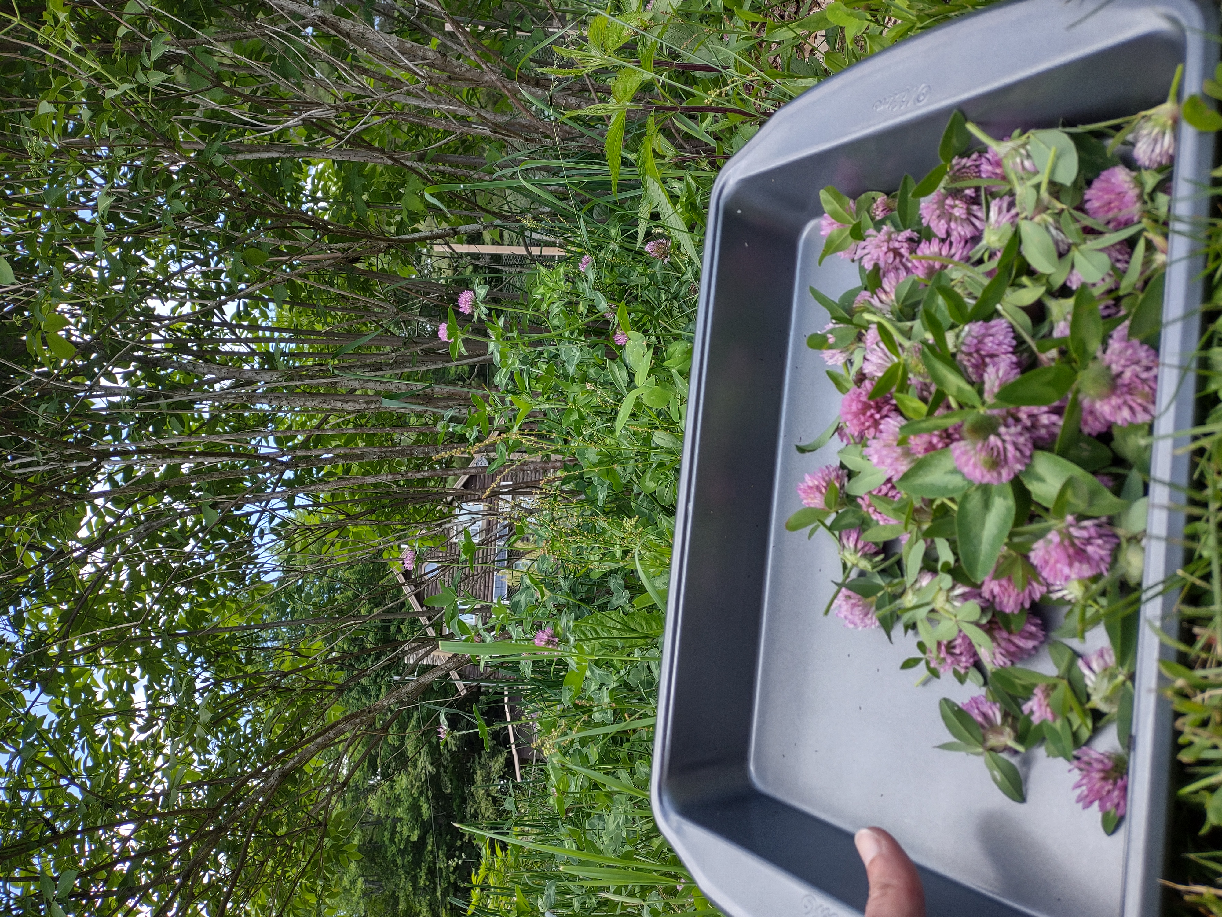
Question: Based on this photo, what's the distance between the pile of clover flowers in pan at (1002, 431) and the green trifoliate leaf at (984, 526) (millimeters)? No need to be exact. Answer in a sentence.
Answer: That's roughly 34 mm.

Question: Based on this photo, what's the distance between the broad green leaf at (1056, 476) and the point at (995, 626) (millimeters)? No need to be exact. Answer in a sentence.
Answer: That's roughly 76 mm.

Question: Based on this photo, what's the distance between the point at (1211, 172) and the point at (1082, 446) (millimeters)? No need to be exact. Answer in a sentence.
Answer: That's roughly 92 mm.

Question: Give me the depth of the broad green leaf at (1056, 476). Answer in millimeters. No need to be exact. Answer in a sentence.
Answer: I'd say 282 mm.

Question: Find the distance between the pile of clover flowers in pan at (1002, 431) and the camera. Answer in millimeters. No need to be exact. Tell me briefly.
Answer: 288 mm or so.

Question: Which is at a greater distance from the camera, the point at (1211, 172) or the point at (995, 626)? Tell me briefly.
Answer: Farther: the point at (995, 626)

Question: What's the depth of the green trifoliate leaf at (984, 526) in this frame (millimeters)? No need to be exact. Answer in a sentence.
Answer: Its depth is about 292 mm.

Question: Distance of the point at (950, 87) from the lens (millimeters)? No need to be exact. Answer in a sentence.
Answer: Its depth is about 329 mm.

